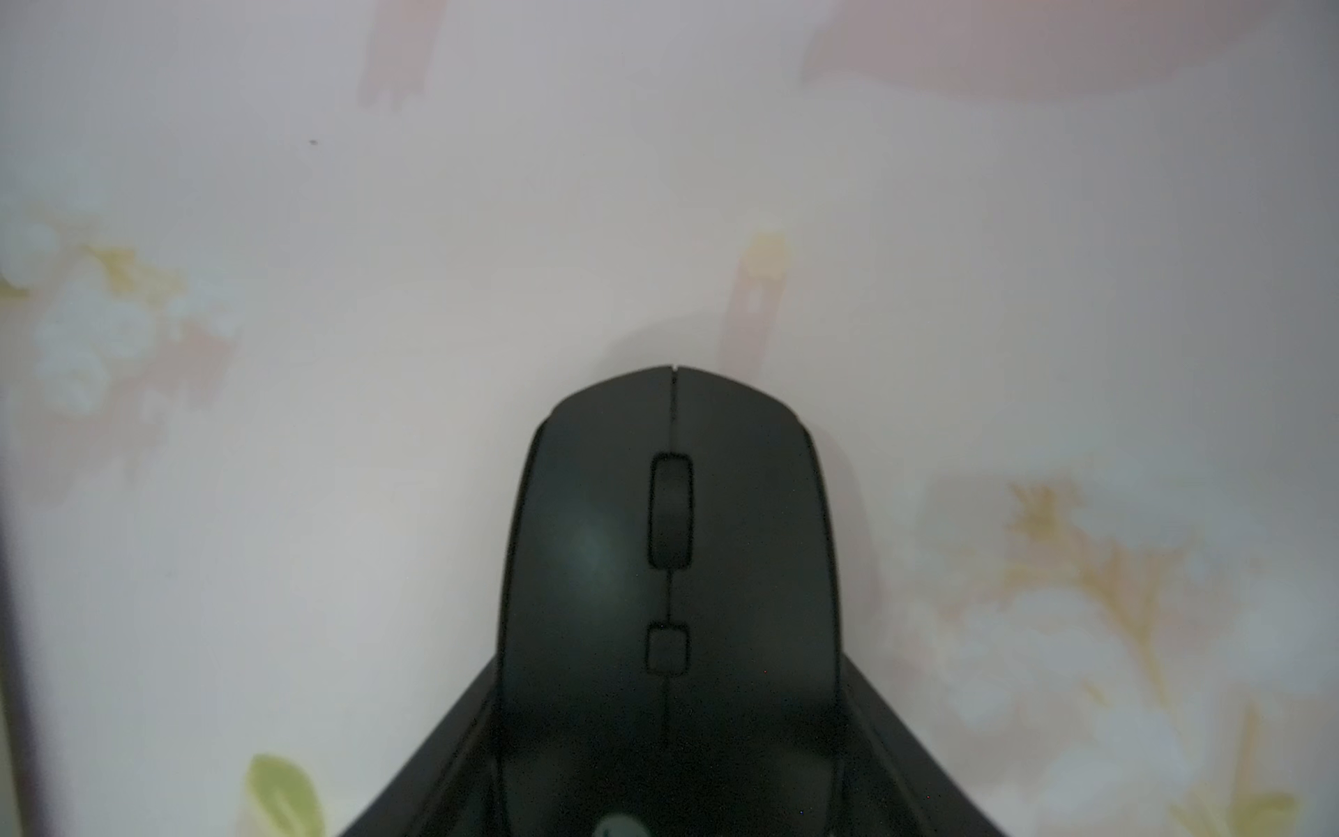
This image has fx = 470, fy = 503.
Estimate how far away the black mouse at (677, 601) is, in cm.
8.0
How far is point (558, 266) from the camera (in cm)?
10.8
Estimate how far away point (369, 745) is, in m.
0.108
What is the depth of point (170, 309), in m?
0.110
